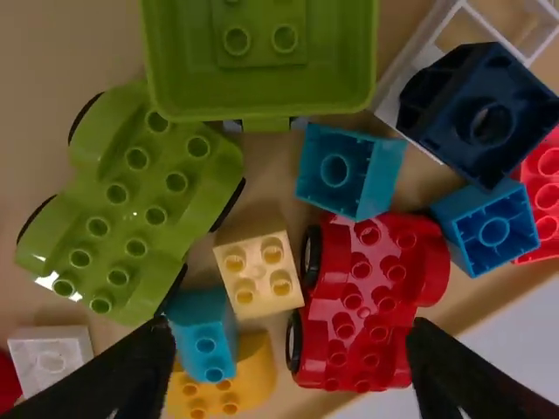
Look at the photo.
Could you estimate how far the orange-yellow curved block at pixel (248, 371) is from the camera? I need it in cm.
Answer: Its depth is about 17.2 cm.
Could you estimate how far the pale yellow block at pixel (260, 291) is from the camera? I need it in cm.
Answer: Its depth is about 15.2 cm.
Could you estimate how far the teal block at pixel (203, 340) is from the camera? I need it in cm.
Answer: Its depth is about 14.8 cm.
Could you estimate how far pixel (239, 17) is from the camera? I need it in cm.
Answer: Its depth is about 11.4 cm.
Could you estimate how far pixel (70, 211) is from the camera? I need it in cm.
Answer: Its depth is about 13.3 cm.
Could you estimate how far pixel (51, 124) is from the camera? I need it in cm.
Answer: Its depth is about 14.0 cm.
